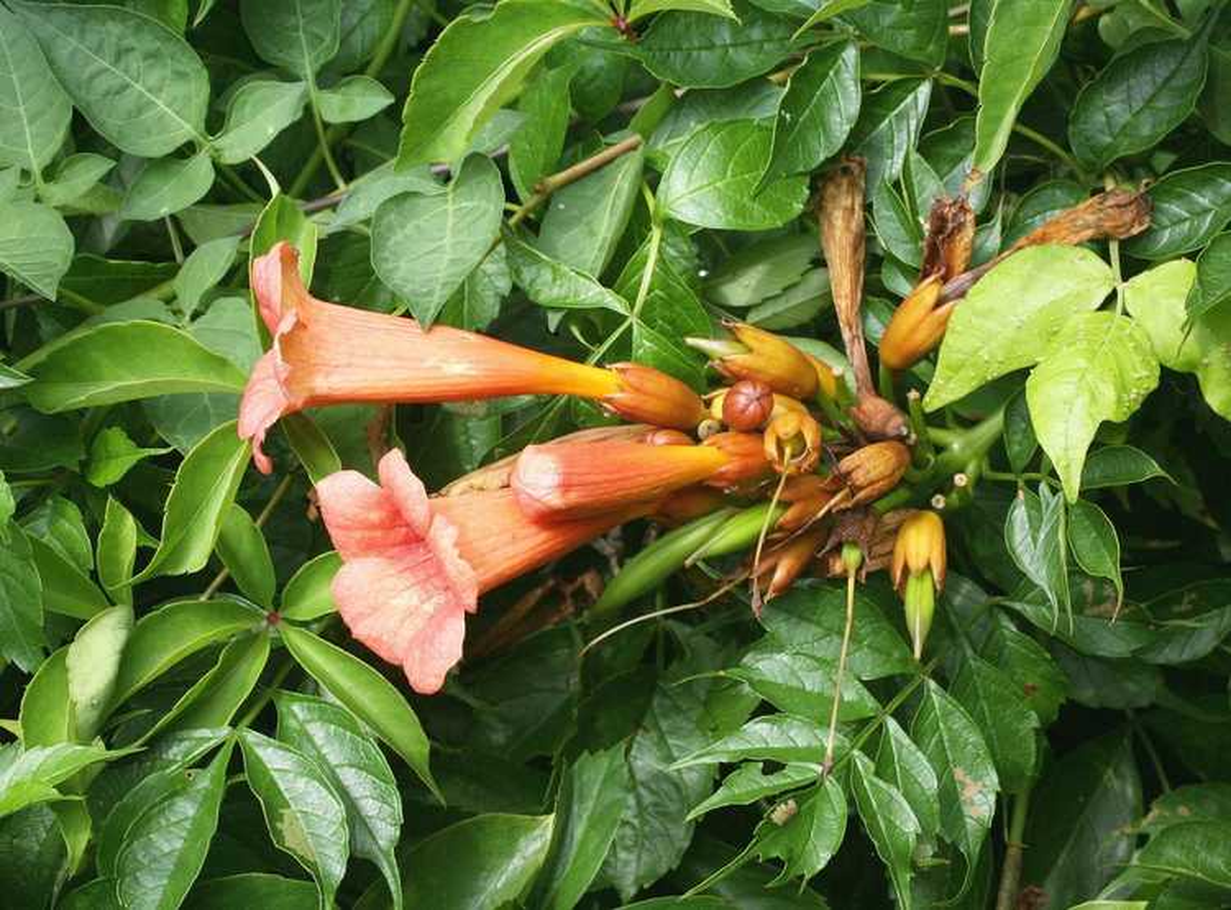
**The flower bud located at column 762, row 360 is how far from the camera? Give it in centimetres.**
Approx. 37.2cm.

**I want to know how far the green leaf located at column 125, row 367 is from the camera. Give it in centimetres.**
Approx. 37.8cm.

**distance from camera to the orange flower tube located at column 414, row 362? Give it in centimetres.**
Approx. 36.4cm.

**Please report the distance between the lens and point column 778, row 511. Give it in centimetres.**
Approx. 37.7cm.

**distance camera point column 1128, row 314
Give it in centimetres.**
Approx. 35.5cm.

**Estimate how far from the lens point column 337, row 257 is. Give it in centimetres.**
Approx. 40.8cm.

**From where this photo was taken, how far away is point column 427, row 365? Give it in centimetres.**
Approx. 36.4cm.

